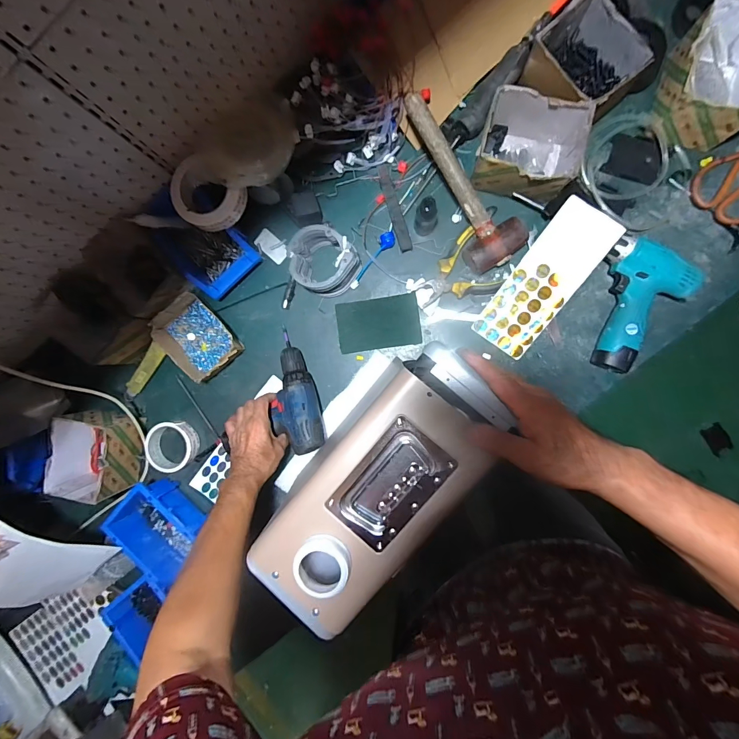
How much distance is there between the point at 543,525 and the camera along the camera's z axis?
2.211 feet

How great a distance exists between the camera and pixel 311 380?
64.2 centimetres

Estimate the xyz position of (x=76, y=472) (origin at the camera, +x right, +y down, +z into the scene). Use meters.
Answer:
(-0.560, 0.196, 0.690)

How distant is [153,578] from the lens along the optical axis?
0.629 m

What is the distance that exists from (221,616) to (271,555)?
0.239 feet

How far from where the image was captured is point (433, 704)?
23.3 cm

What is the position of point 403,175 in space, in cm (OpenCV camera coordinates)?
(5.7, -33.4, 63.3)

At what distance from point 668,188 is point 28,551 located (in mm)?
1339

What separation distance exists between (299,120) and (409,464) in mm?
553

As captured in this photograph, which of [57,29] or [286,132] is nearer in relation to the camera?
[57,29]

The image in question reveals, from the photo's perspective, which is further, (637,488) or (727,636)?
(637,488)

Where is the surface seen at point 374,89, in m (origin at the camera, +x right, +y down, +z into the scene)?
(0.008, -0.424, 0.555)

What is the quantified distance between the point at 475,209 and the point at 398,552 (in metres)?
0.504

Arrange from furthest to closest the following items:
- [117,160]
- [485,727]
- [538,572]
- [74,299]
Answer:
[74,299] > [117,160] > [538,572] > [485,727]

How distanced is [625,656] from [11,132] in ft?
2.436

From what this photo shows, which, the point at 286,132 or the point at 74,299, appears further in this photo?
the point at 74,299

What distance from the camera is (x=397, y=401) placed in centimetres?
40.1

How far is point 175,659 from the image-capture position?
32.5 cm

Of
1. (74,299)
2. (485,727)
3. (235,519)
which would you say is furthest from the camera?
(74,299)

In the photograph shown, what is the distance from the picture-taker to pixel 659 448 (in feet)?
4.345

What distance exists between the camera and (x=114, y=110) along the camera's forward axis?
47.3 centimetres

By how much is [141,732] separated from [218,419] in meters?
0.471

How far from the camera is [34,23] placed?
356mm
